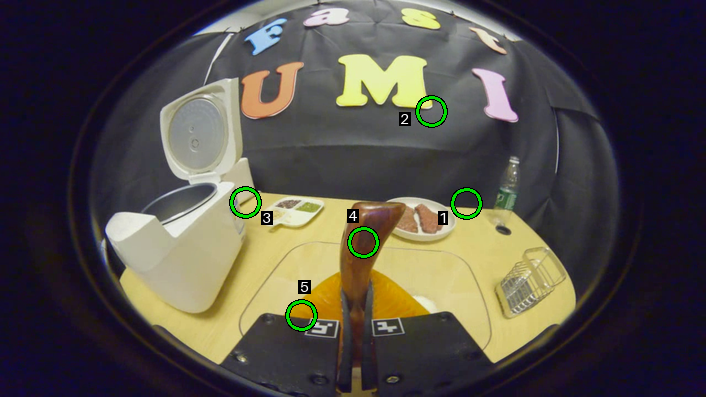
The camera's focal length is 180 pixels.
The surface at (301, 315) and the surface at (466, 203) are 73 centimeters apart.
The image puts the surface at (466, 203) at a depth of 61 centimeters.
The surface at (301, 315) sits 8 centimeters from the camera.
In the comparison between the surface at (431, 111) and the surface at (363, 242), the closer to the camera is the surface at (363, 242).
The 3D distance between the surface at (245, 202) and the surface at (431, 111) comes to 79 centimeters.
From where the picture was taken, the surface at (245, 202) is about 57 centimeters away.
